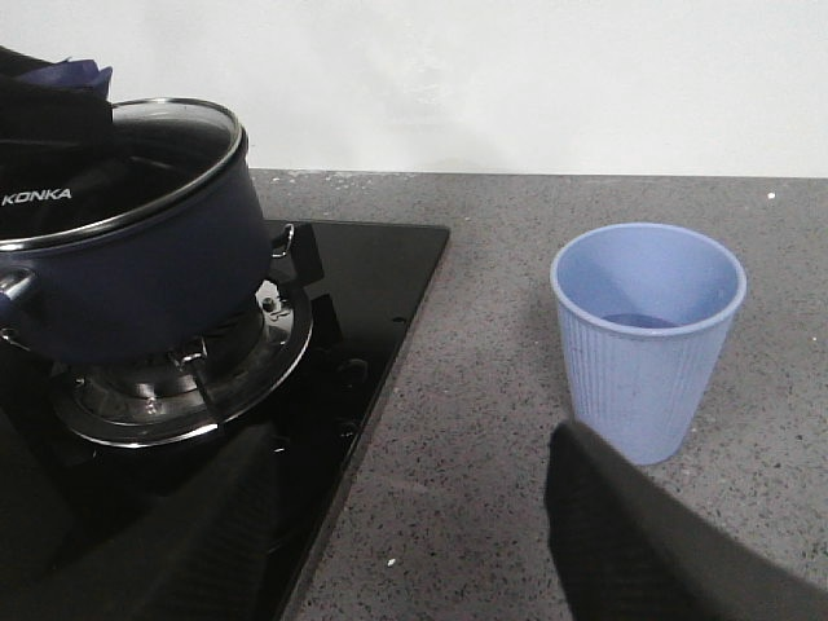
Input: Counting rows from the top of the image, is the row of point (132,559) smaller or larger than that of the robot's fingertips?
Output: larger
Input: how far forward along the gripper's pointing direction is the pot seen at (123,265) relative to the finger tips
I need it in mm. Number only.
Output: 198
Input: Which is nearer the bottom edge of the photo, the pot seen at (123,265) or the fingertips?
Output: the fingertips
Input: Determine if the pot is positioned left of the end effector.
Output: yes
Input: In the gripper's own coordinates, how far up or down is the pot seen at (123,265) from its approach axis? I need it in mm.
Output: 25 down
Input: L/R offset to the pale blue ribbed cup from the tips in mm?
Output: 93 right
